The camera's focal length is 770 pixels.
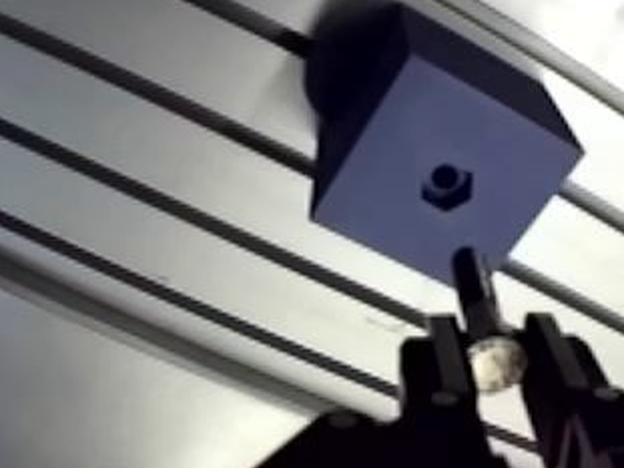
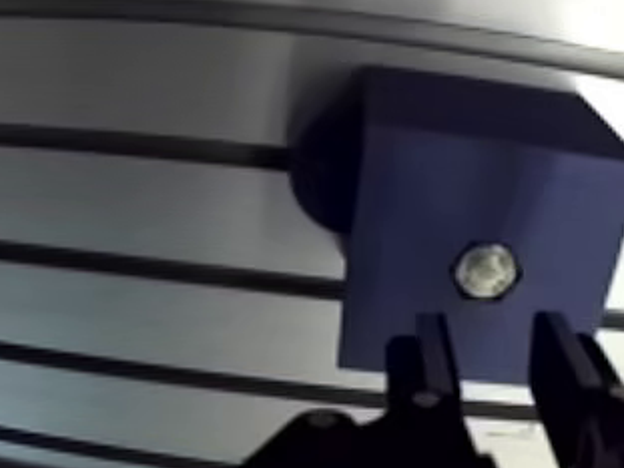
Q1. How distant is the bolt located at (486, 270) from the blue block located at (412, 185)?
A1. approximately 0.032 m

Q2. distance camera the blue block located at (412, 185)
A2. approximately 0.197 m

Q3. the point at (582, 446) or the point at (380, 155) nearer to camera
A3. the point at (582, 446)

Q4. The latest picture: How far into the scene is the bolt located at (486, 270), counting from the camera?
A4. approximately 0.205 m

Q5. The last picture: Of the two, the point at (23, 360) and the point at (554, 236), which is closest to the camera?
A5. the point at (554, 236)

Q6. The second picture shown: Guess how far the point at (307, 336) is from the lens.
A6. approximately 0.303 m

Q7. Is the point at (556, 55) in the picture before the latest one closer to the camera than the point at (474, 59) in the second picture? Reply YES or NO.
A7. NO

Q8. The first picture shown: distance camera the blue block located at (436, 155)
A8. approximately 0.269 m

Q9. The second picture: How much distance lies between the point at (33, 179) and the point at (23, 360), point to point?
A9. approximately 0.089 m

